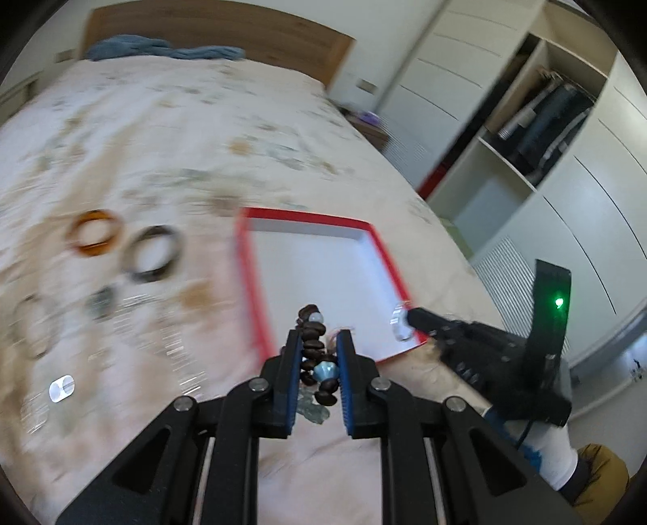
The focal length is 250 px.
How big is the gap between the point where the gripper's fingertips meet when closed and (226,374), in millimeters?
133

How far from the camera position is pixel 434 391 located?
0.929 ft

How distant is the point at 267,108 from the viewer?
69.5cm

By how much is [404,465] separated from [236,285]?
0.848 ft

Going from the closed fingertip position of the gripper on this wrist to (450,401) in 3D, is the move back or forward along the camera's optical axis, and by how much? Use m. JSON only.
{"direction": "back", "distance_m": 0.070}

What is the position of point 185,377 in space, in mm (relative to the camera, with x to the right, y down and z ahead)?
(-124, 97, 189)

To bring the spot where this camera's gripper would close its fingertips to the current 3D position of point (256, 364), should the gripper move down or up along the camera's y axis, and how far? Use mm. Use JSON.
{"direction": "down", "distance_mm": 56}

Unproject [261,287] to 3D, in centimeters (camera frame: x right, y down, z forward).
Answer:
(-6.7, 1.8, 27.6)

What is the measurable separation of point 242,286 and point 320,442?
18.7cm

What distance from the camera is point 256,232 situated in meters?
0.317

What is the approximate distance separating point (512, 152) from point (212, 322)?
5.027 feet

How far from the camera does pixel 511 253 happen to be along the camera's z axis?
0.974 metres

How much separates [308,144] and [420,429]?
66.0 centimetres

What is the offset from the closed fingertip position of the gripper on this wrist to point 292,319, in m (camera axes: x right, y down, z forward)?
(-0.031, 0.018, 0.140)

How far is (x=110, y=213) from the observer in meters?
0.236

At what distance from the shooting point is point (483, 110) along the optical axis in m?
1.005

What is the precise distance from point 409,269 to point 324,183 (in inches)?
9.24

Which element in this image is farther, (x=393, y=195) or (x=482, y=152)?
(x=482, y=152)

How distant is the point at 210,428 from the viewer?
0.192ft

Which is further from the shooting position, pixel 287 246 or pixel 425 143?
pixel 425 143

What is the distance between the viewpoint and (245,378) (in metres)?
0.213

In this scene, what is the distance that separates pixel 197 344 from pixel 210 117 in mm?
562

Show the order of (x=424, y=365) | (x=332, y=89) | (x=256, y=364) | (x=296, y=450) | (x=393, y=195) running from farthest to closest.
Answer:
(x=332, y=89) > (x=393, y=195) > (x=424, y=365) > (x=256, y=364) > (x=296, y=450)

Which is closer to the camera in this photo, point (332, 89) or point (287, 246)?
point (287, 246)

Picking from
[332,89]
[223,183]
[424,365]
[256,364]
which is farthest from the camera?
[332,89]

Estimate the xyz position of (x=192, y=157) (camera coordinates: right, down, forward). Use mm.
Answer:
(-230, -206, 369)

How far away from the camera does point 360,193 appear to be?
0.507 meters
